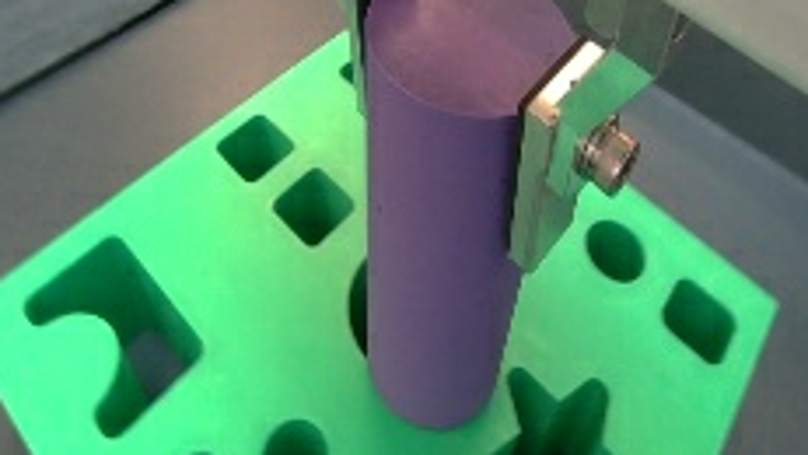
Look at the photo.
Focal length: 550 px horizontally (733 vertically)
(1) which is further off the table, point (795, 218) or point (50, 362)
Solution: It's point (50, 362).
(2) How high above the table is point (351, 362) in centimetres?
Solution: It's 5.0 centimeters up.
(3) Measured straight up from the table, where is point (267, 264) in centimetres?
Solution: Its height is 4.9 centimeters.
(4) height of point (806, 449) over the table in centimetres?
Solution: It's 0.0 centimeters up.
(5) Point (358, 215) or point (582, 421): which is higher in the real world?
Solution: Point (358, 215) is higher.
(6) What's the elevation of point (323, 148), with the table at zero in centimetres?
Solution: It's 4.9 centimeters up.
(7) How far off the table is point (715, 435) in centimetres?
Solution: It's 4.9 centimeters up.
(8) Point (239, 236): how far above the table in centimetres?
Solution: Its height is 4.9 centimeters.
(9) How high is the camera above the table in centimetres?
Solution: The camera is at 22.1 centimeters.
